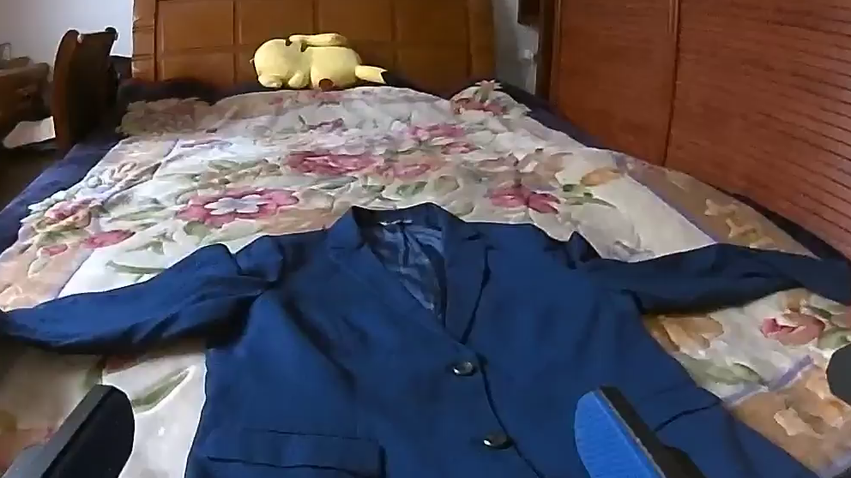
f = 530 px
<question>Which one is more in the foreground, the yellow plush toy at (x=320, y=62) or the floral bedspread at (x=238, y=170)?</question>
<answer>the floral bedspread</answer>
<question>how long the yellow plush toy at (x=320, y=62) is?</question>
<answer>0.38 m</answer>
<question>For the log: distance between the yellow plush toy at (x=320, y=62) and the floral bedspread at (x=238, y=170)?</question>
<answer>0.85 m</answer>
